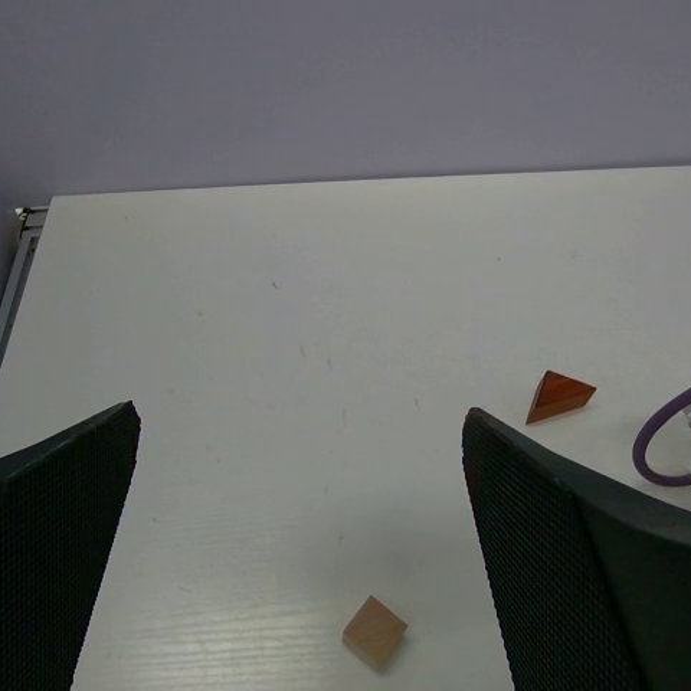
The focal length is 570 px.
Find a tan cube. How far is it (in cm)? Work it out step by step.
Position in the image: (373, 632)
Edge pixels: (357, 656), (392, 612)
Size in the image = sqrt((392 - 357)**2 + (656 - 612)**2) = 56 px
True size ~ 3.5 cm
Depth = focal length * true size / size in the image = 570 * 3.5 / 56 = 35.6 cm
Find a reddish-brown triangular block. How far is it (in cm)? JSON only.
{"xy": [559, 395], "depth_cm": 46.1}
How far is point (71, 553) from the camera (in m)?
0.111
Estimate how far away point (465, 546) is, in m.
0.415
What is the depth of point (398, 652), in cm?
37.3
